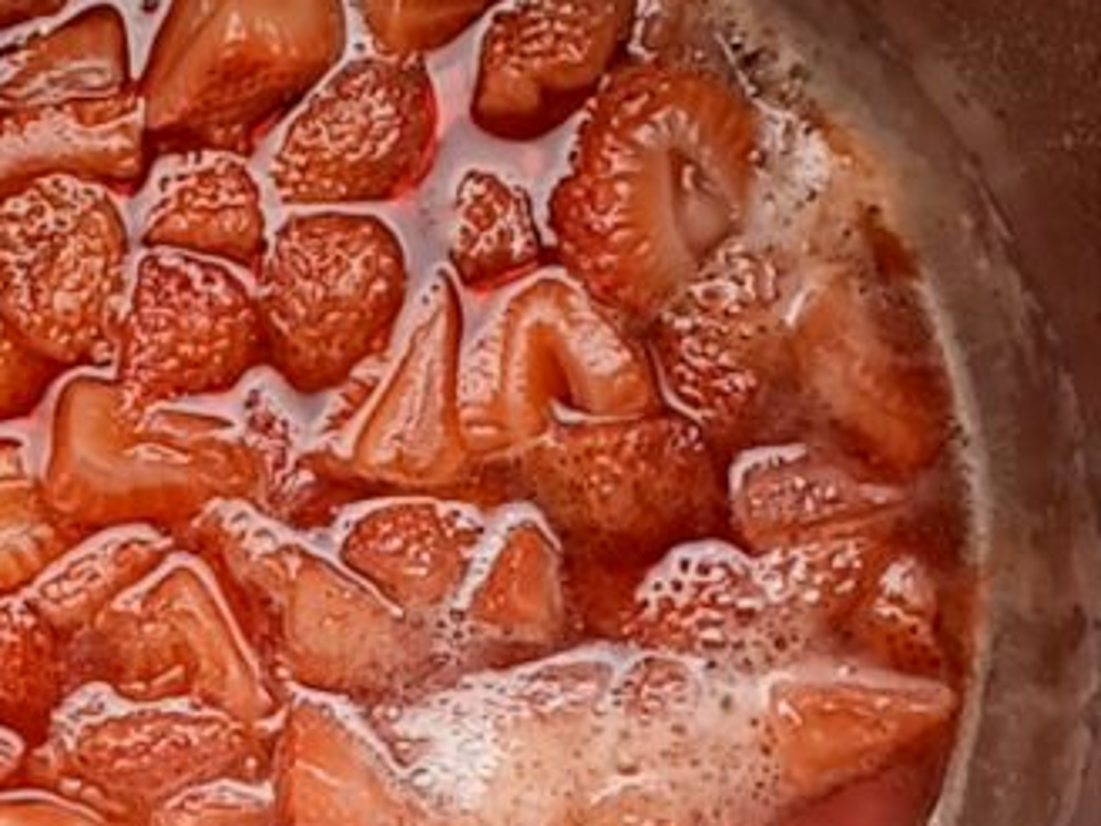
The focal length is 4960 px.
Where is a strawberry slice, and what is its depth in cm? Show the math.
Pixel: (656, 182)
Edge pixels: (602, 300), (703, 68)
Size in the image = sqrt((703 - 602)^2 + (300 - 68)^2) = 253 px
Real size: about 3.3 cm
Depth = focal length * real size / size in the image = 4960 * 3.3 / 253 = 64.7 cm
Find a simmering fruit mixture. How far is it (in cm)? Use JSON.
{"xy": [176, 579], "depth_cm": 65.4}
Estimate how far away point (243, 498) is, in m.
0.66
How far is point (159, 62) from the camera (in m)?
0.66
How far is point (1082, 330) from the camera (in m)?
0.64
